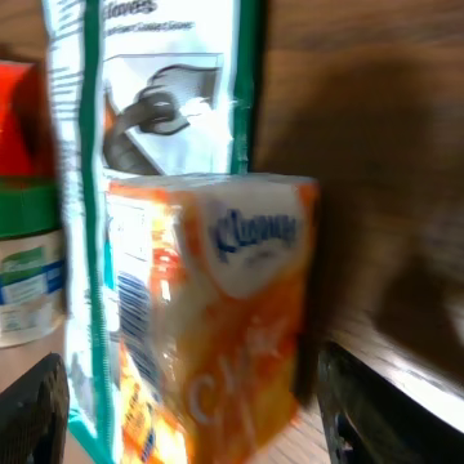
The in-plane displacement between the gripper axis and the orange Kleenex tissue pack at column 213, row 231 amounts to seven millimetres to the right and thirty-six millimetres up.
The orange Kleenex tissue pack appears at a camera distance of eighty-four millimetres.
